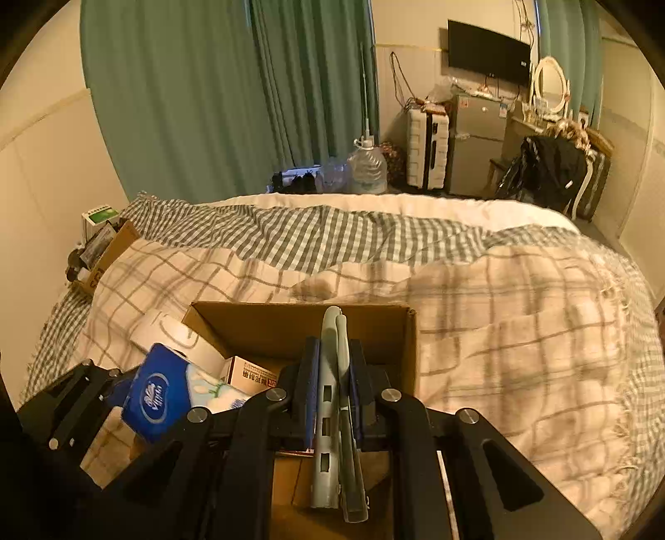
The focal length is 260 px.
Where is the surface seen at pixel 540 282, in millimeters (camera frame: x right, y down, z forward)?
(242, 4, 225)

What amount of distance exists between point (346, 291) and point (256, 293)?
0.121 meters

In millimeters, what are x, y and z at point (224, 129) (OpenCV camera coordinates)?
(-666, -926, 1287)

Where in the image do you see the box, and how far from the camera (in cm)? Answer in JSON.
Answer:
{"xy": [299, 320], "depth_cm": 22.0}

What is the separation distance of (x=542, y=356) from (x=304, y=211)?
0.454 m

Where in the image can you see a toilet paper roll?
(174, 337)

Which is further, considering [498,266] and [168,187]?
[168,187]

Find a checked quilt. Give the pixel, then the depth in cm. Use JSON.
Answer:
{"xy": [498, 332], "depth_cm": 22.2}

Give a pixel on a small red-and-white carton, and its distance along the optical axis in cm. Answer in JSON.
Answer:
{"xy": [251, 374], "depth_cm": 19.0}

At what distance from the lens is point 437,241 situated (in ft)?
1.194

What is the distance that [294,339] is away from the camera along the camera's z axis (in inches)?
9.69

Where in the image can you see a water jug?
[368, 168]

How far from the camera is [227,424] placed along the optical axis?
2.62 inches

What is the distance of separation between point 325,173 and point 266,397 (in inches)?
75.15

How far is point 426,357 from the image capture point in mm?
237

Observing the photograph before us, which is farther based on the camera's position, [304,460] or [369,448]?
[304,460]

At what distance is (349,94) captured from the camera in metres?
1.695

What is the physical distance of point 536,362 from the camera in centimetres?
17.9

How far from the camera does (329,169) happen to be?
5.869ft

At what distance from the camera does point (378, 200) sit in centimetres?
61.4

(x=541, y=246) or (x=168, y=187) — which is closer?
(x=541, y=246)

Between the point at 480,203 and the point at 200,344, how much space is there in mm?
680
